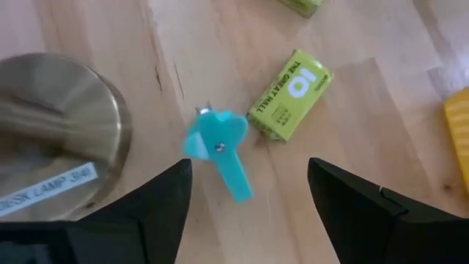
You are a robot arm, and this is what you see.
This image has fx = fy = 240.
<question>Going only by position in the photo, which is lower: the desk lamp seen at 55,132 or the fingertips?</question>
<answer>the fingertips</answer>
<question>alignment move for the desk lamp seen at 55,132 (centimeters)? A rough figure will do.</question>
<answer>left: 10 cm, up: 1 cm</answer>
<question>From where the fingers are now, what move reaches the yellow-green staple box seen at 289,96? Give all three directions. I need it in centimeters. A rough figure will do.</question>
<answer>right: 2 cm, up: 3 cm, forward: 4 cm</answer>
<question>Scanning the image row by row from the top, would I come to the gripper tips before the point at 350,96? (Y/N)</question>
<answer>N</answer>
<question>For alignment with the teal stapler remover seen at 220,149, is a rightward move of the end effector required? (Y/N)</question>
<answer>N</answer>
